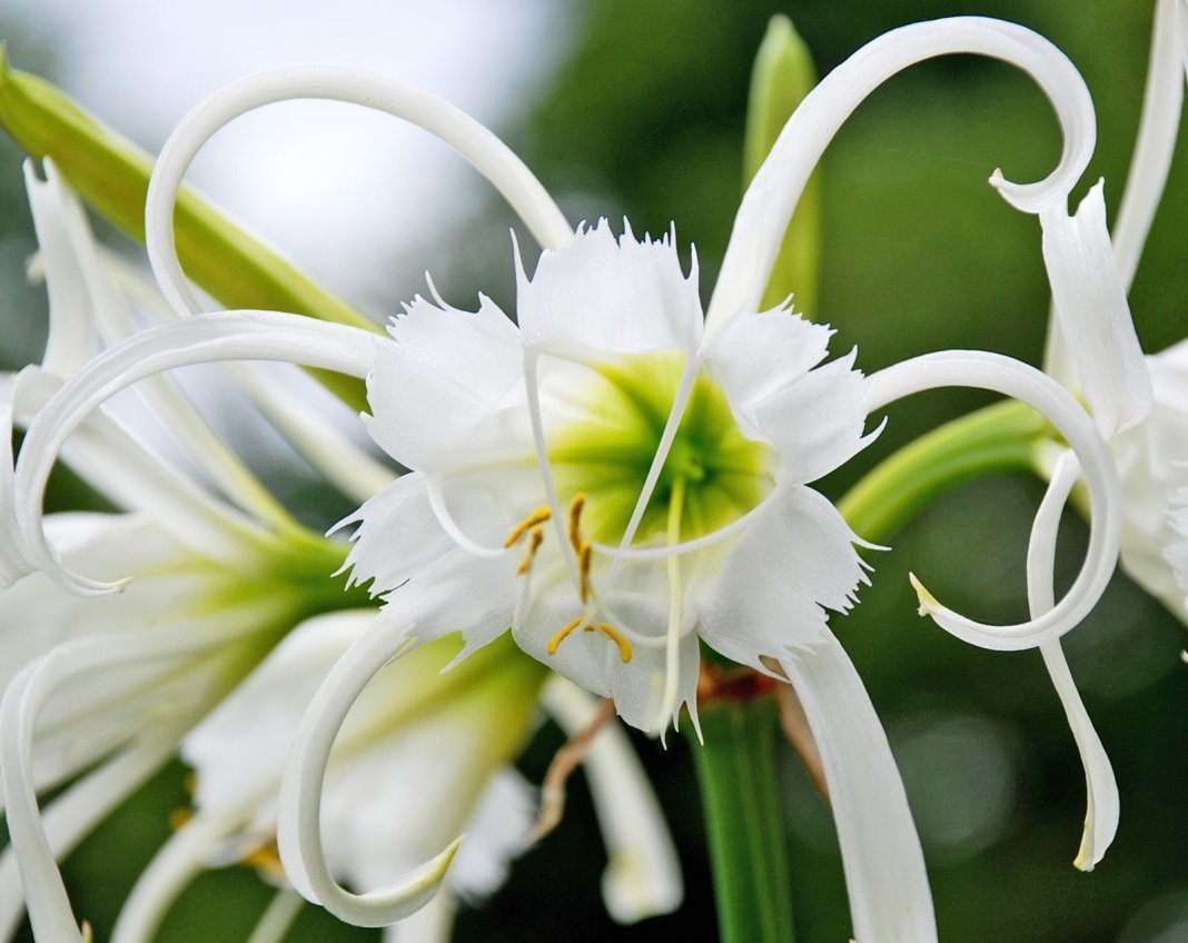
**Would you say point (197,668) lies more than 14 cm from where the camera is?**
Yes.

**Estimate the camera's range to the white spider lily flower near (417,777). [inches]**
14.5 in.

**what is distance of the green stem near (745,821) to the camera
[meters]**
0.336 m.

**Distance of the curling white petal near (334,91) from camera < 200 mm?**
No.

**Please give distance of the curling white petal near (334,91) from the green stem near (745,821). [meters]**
0.135 m.

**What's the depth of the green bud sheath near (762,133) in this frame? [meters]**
0.341 m.

